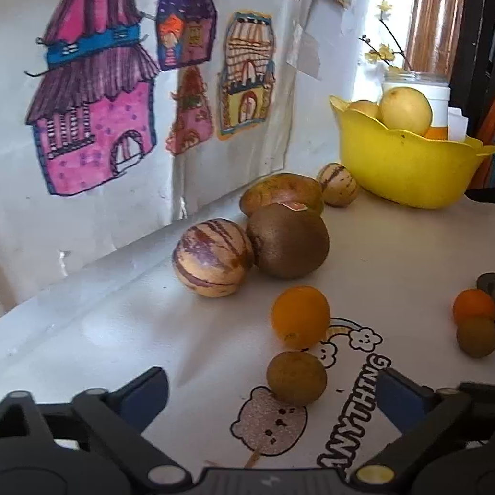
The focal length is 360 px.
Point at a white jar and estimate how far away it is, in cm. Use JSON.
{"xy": [434, 86], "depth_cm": 32.2}
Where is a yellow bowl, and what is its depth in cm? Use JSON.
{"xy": [407, 168], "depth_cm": 34.8}
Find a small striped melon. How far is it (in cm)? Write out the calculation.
Position in the image: (213, 257)
Opposite edges: (194, 290), (233, 222)
Apparent size = √((233 - 194)² + (290 - 222)²) = 78 px
True size ≈ 4.8 cm
Depth = focal length × true size / apparent size = 360 × 4.8 / 78 = 22.2 cm
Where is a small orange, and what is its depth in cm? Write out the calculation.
Position in the image: (300, 315)
Opposite edges: (271, 323), (329, 311)
Apparent size = √((329 - 271)² + (323 - 311)²) = 59 px
True size ≈ 3.3 cm
Depth = focal length × true size / apparent size = 360 × 3.3 / 59 = 20.1 cm
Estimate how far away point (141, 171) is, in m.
0.193
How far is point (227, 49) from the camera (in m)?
0.213
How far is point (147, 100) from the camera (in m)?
0.174
